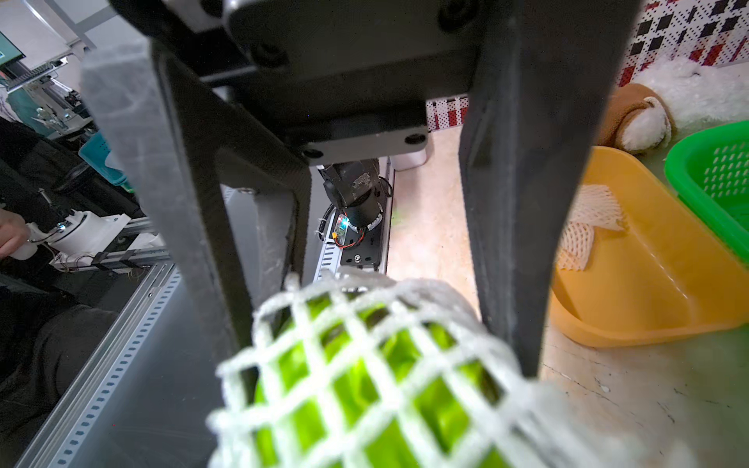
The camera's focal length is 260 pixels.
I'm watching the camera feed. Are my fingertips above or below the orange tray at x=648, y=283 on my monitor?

Below.

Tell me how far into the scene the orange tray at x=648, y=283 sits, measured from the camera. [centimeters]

About 30.3 cm.

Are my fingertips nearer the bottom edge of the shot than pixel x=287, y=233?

Yes.

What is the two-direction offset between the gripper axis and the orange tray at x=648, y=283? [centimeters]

31.2 cm to the right, 9.9 cm down.

